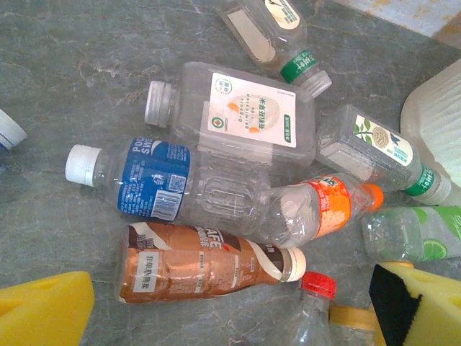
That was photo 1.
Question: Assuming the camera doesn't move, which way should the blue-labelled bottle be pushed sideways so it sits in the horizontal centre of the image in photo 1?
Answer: right

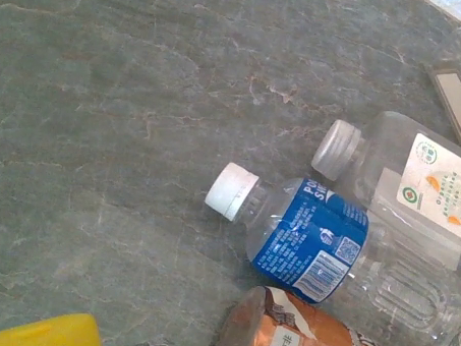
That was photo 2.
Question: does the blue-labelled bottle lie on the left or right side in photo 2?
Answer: right

